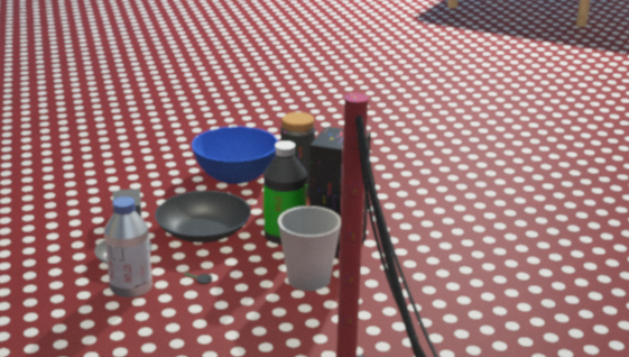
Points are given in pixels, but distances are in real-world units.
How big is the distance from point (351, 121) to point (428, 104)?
3.553ft

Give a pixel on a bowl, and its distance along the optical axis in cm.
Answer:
[234,149], 173.5 cm

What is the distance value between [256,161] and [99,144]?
0.390 meters

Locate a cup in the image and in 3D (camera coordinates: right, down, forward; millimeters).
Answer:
(308, 250), at (-8, 103, 1304)

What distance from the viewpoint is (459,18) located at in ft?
8.669

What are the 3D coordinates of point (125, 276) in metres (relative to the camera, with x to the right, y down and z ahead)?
(-0.273, 0.141, 1.306)

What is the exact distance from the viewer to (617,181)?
1.695m

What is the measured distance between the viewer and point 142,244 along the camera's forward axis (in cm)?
129.8

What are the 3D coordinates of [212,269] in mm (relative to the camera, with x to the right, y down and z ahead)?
(-156, 140, 1393)

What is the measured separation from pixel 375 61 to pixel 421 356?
1.518m

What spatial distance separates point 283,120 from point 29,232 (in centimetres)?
46.0

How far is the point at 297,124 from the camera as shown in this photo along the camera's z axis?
60.65 inches

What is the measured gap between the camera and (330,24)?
101.61 inches

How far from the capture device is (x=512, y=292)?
1.352m

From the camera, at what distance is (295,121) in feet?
5.079

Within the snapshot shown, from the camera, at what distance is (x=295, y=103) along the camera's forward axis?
202.5cm
